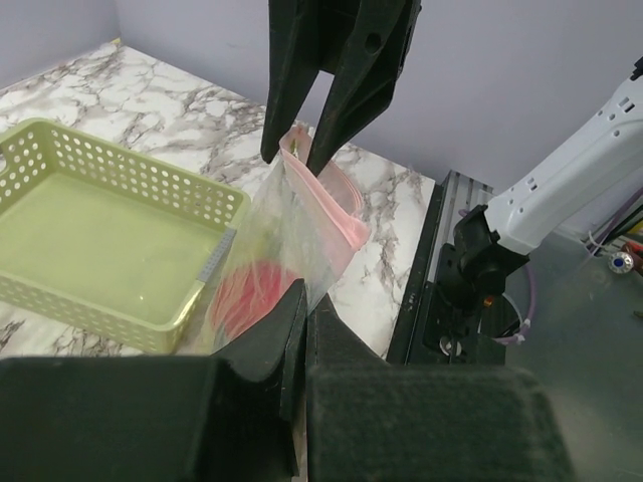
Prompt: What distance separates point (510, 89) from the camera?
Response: 64.5cm

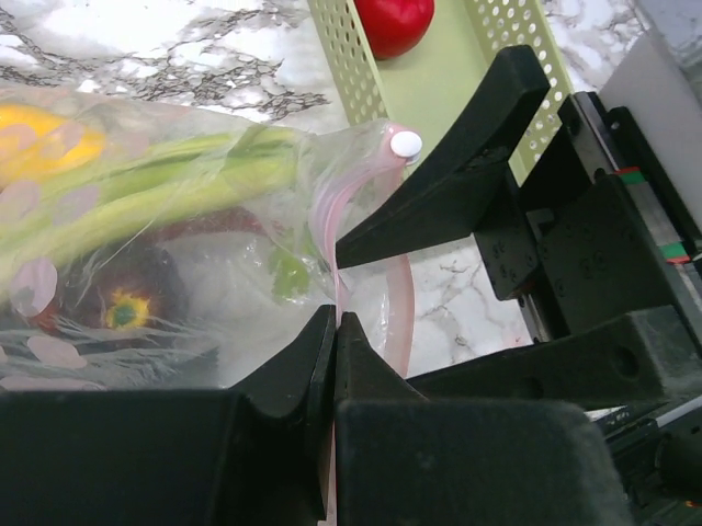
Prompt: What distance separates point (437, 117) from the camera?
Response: 45.0cm

